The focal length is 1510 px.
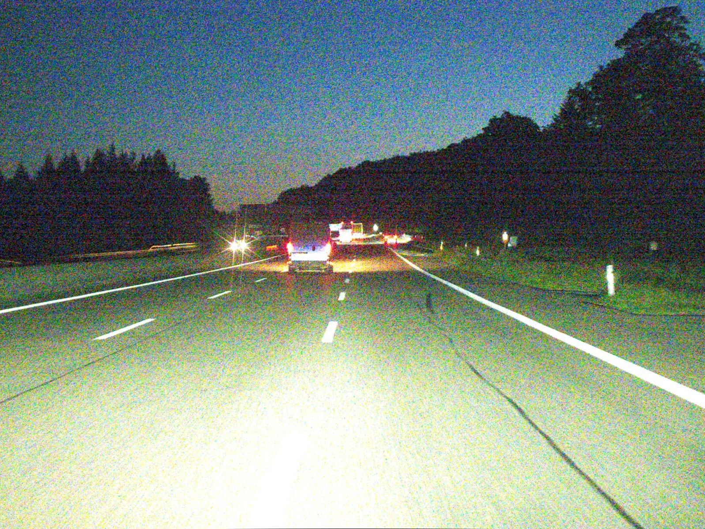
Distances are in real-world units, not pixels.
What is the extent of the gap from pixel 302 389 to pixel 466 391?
176cm

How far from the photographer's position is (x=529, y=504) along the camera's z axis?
9188 mm

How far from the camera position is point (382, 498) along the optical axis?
930cm

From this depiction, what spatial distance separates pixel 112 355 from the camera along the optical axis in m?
20.6

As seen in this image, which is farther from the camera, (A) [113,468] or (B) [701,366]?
(B) [701,366]

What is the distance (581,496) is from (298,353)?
11.9m

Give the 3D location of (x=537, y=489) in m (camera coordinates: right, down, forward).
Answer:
(1.18, 1.43, 9.64)

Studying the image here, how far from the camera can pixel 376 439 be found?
12167 mm

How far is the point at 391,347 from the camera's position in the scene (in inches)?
894

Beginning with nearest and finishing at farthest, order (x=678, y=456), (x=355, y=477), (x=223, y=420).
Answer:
(x=355, y=477) < (x=678, y=456) < (x=223, y=420)

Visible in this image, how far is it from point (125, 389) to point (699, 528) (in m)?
8.80

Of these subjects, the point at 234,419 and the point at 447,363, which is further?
the point at 447,363

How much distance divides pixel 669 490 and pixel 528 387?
22.7ft

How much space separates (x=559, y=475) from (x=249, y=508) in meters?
2.46

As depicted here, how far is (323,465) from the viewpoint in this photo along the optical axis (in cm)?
1072

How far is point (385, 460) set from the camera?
10944 millimetres

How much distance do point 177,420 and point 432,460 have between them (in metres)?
3.12

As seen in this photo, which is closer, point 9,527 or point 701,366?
point 9,527

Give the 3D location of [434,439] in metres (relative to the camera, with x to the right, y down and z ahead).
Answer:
(0.66, 1.40, 12.11)

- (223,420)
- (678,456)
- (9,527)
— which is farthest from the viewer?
(223,420)

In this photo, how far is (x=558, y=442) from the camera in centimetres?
1206

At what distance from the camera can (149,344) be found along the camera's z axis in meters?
22.8

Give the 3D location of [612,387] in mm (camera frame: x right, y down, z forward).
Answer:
(2874, 1349, 16687)
